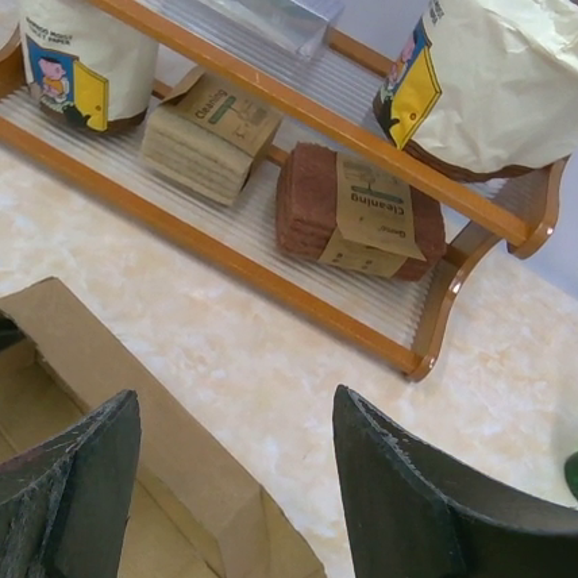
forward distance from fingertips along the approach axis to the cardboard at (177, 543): 34 mm
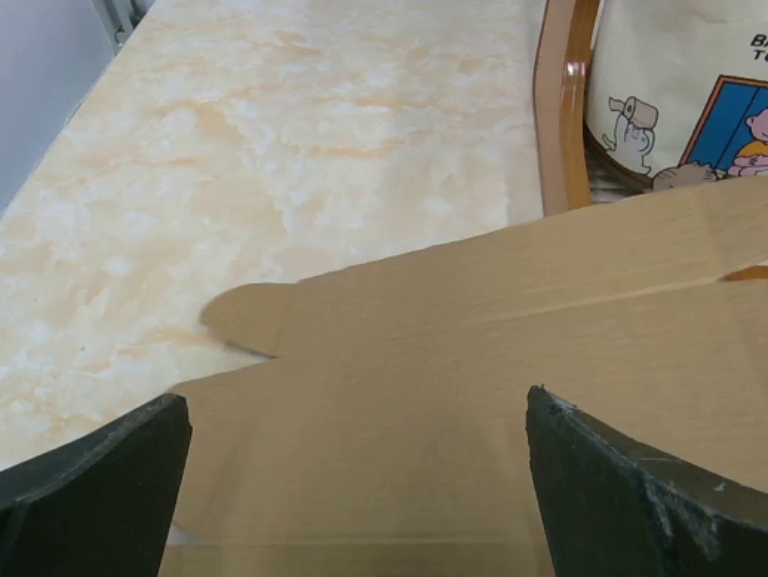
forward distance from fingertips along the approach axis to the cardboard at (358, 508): 9 mm
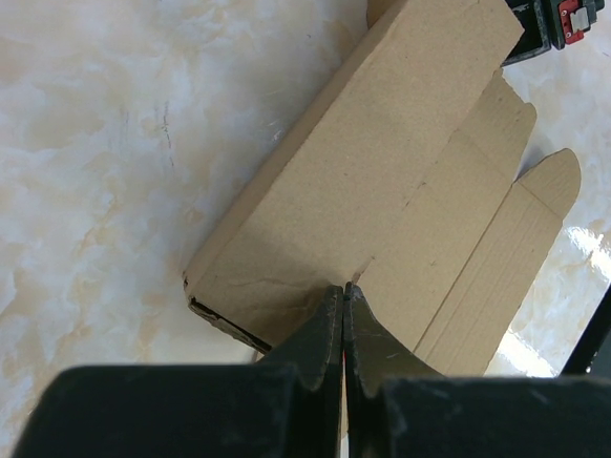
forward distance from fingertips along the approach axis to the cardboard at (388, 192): 34 mm
